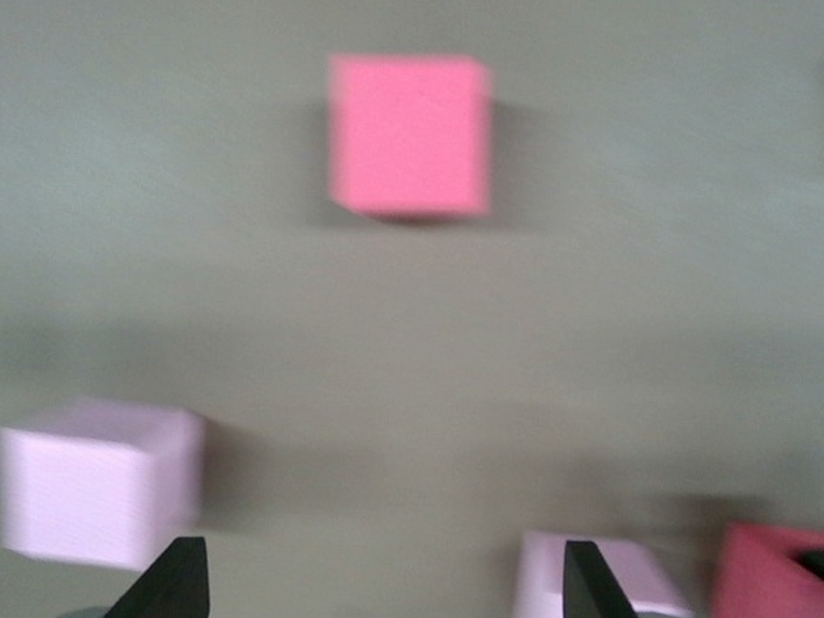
**Would moving the dimpled foam pink cube @ (100, 475) a bit to the left, as the camera sees it, bring it sideways closer to the pink block @ (409, 113)? Answer in JSON.**
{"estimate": "no"}

**If the image is turned a quarter turn clockwise, does the pink block @ (409, 113) end up lower or higher than the dimpled foam pink cube @ (100, 475)? Answer in JSON.**
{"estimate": "lower"}

